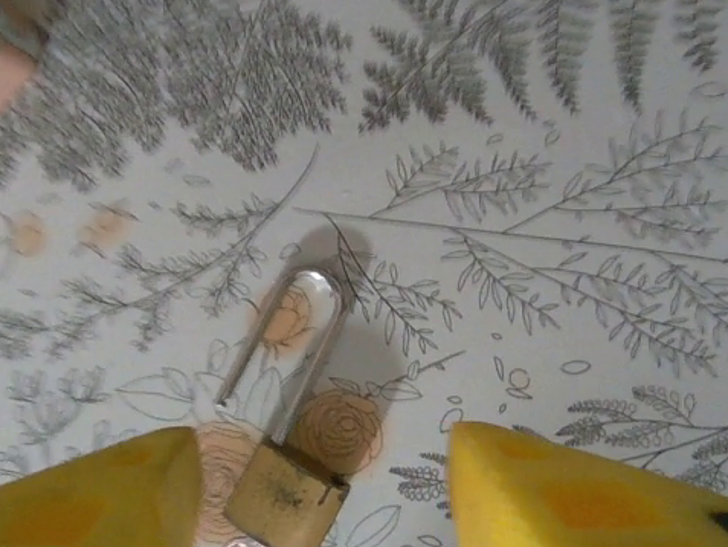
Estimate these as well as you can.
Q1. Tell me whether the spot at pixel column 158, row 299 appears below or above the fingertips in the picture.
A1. above

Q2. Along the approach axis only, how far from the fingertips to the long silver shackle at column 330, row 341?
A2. 8.3 cm

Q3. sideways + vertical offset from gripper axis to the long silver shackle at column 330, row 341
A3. right by 0.4 cm, down by 3.8 cm

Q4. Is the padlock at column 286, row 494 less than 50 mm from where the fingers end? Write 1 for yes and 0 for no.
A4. 0

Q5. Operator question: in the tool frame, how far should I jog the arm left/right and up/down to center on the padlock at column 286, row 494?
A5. left by 1.0 cm, down by 7.1 cm

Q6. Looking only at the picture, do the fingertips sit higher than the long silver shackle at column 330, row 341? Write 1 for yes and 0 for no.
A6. 0

